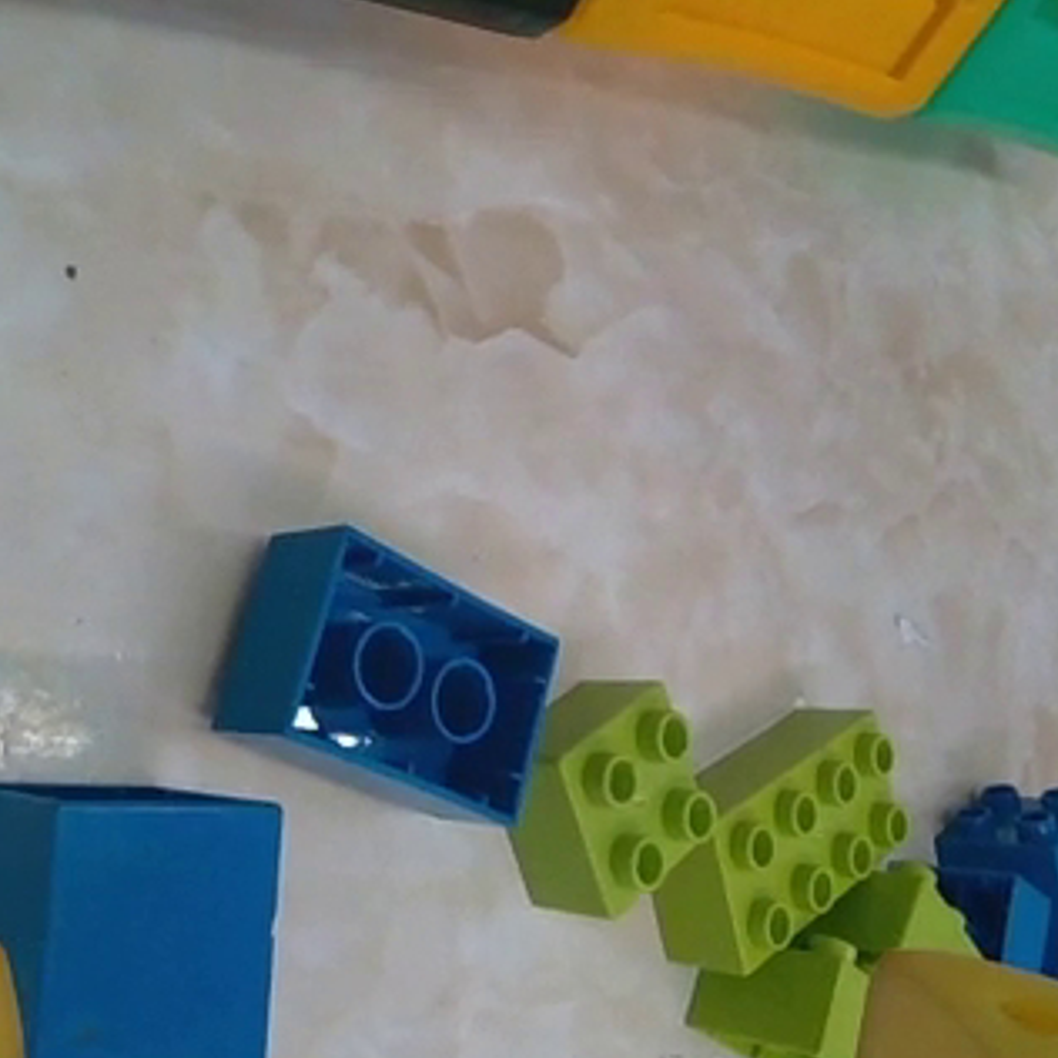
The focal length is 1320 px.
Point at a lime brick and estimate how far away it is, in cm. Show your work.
Location: (621, 805)
Edges: (569, 695), (636, 895)
Size in the image = √((636 − 569)² + (895 − 695)²) = 211 px
Actual size ≈ 3.8 cm
Depth = focal length × actual size / size in the image = 1320 × 3.8 / 211 = 23.8 cm
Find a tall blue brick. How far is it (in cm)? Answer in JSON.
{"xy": [1049, 838], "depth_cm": 32.0}
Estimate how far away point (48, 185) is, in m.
0.189
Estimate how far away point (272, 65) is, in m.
0.218
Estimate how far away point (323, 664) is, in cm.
19.3
